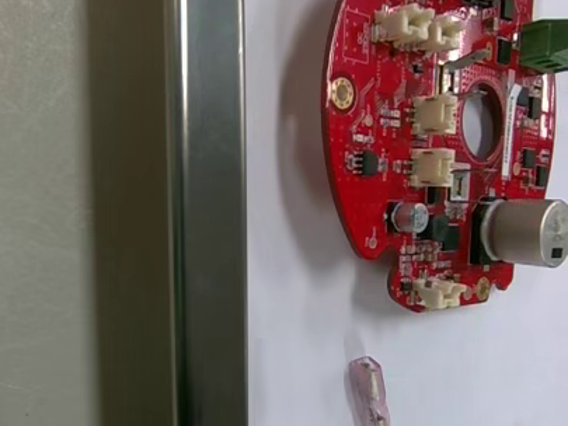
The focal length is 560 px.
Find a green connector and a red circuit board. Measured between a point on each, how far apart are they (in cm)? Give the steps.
Green connector: at (546, 46), depth ≈ 14.4 cm
Red circuit board: at (386, 87), depth ≈ 12.4 cm
Difference in the image plane ≈ 5.2 cm
Depth difference = 14.4 - 12.4 = 2.0 cm
Total distance = sqrt(difference in the image plane^2 + depth difference^2) = sqrt(5.2^2 + 2.0^2) = 5.6 cm
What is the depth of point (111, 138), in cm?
10.4
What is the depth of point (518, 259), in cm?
13.8
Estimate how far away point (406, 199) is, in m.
0.129
